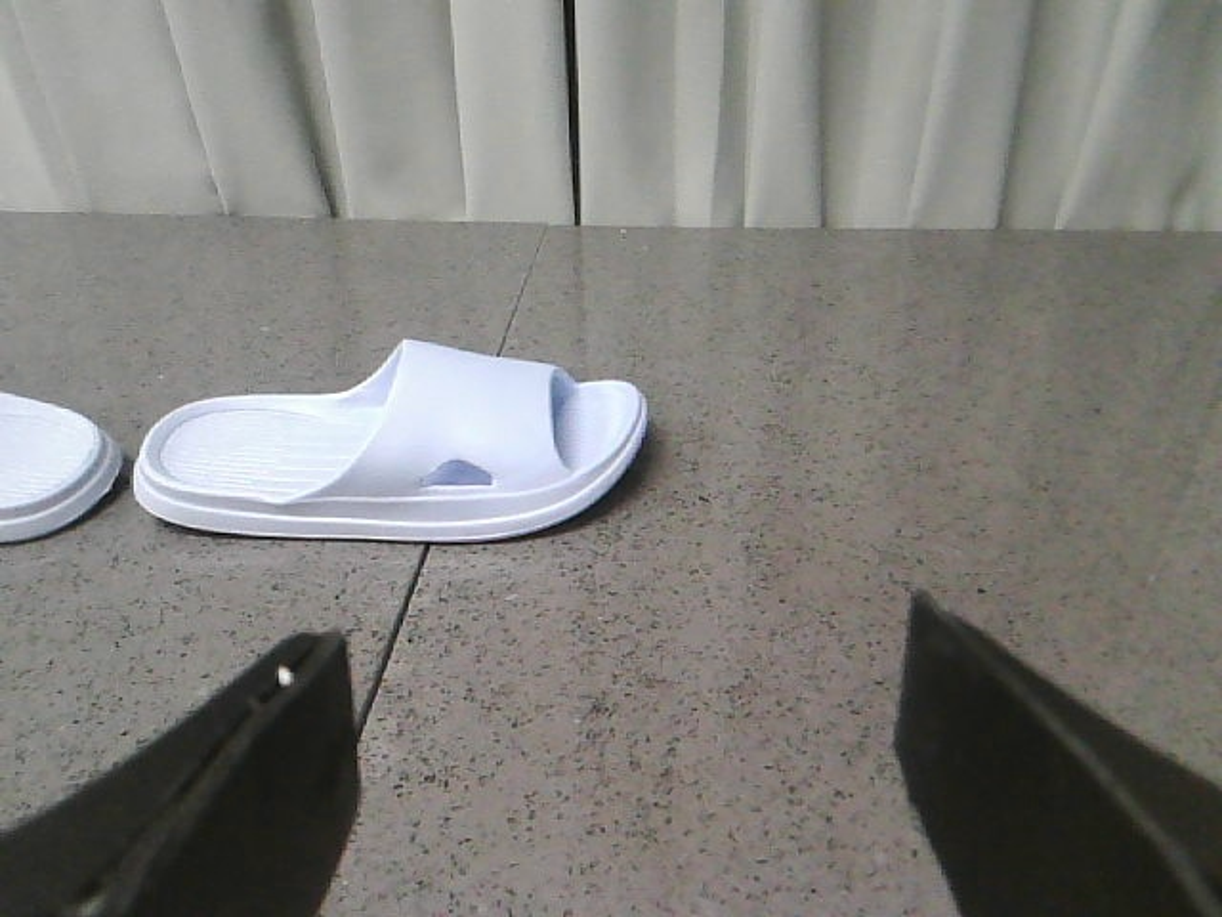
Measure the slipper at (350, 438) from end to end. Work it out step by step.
Physical size ~ 22.9 cm
Opposite edges: (149, 433), (637, 447)
Size in pixels = sqrt((637 - 149)**2 + (447 - 433)**2) = 488 px
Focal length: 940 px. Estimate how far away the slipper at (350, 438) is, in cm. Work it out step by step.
Distance = focal length * physical size / size in pixels = 940 * 22.9 / 488 = 44.1 cm
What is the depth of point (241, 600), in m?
0.394
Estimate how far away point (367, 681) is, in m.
0.357
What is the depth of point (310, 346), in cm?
58.4
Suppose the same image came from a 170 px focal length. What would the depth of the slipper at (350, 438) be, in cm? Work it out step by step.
Distance = focal length * physical size / size in pixels = 170 * 22.9 / 488 = 8.0 cm
